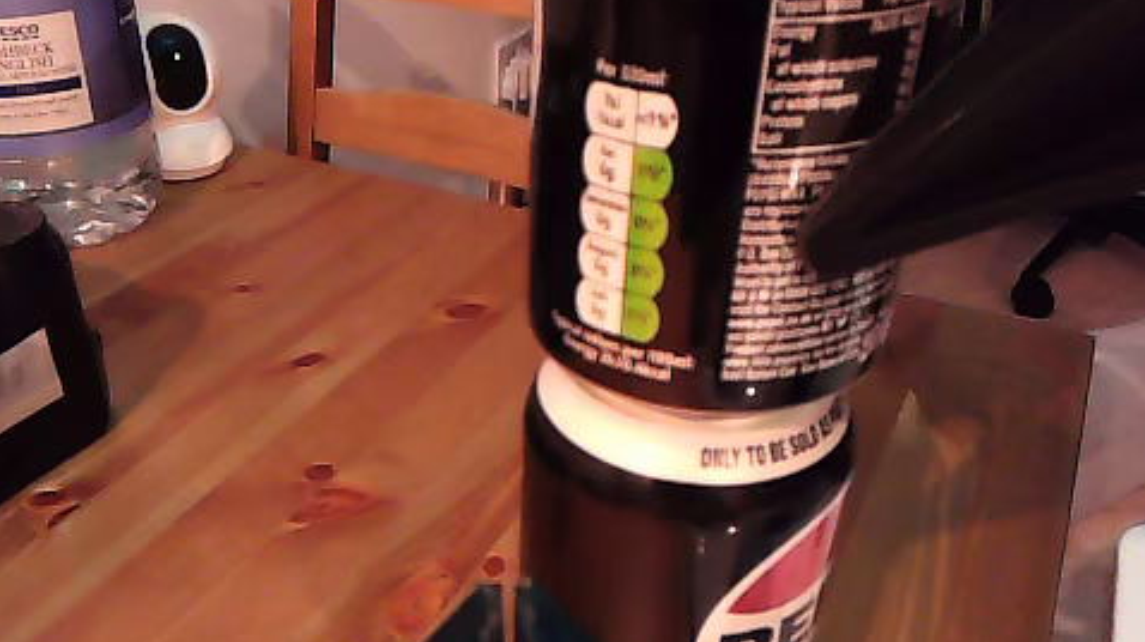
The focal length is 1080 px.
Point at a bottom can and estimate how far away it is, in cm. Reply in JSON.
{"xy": [681, 528], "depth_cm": 19.0}
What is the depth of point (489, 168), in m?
0.907
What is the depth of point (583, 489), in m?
0.197
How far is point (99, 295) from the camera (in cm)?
69.1
